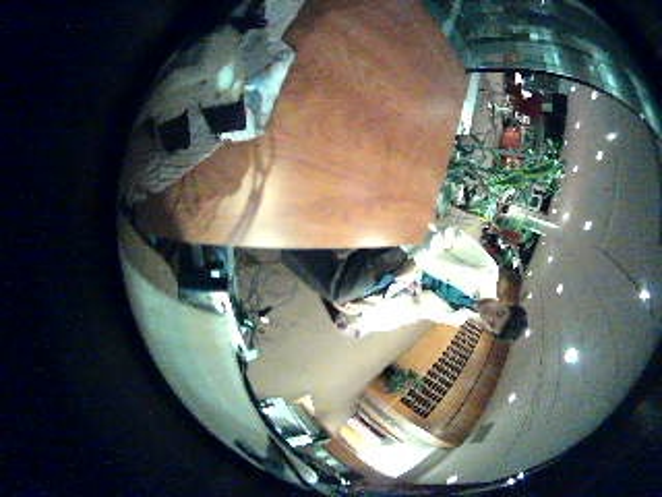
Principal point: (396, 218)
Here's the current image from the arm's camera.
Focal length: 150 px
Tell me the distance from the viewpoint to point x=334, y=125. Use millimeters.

184 mm.

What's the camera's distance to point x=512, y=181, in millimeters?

378 mm.

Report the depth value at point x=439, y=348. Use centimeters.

358.4 cm.

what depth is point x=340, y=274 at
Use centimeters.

56.8 cm.

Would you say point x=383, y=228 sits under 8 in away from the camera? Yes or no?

No.

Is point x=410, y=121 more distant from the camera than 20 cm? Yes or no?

Yes.

